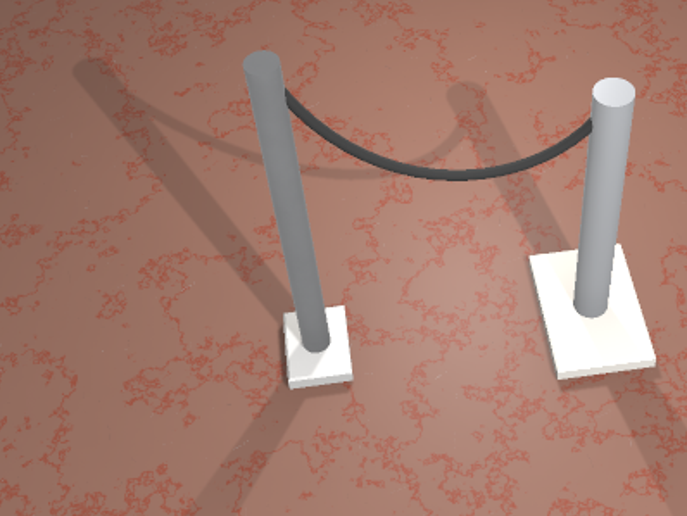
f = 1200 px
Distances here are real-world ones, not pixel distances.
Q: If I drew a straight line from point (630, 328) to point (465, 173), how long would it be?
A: Roughly 0.228m
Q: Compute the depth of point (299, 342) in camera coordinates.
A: Roughly 1.005m
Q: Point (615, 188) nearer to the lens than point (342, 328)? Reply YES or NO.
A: YES
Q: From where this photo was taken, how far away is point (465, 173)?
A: Roughly 0.859m
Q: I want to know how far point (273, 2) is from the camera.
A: Roughly 1.311m
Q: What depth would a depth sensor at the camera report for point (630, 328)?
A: Roughly 0.982m
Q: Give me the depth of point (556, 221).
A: Roughly 1.080m
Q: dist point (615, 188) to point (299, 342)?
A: Roughly 0.298m
